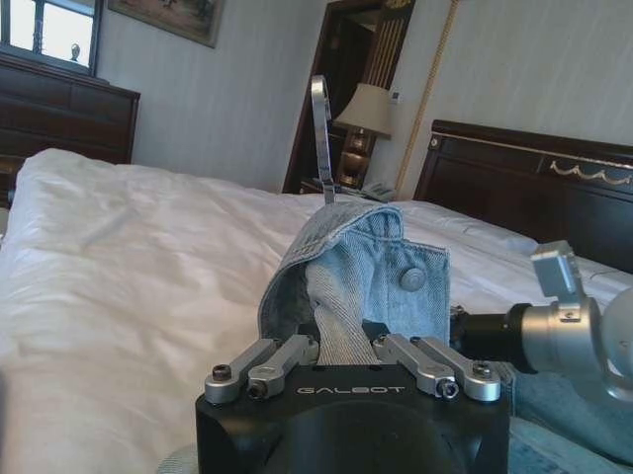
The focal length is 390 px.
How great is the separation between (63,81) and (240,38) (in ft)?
4.929

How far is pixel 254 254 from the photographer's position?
2.650 feet

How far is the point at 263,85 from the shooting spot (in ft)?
11.667

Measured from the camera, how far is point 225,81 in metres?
3.352

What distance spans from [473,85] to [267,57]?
1933 millimetres

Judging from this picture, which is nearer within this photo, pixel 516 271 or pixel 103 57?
pixel 516 271

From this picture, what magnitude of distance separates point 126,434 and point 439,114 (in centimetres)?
261.1

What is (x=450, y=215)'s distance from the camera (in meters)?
2.070

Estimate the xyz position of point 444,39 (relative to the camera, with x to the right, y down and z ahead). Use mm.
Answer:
(825, -1318, 2530)

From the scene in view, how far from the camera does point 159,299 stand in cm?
53.9

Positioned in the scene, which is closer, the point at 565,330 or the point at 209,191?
the point at 565,330

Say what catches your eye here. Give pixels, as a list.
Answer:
- button (412,279)

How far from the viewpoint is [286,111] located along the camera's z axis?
3.760 metres

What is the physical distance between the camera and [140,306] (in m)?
0.507

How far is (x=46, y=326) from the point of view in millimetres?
408

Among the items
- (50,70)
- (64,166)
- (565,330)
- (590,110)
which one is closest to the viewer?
(565,330)

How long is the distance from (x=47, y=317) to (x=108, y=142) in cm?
257.1

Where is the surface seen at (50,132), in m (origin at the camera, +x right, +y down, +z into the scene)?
(-1.674, -0.682, 2.422)
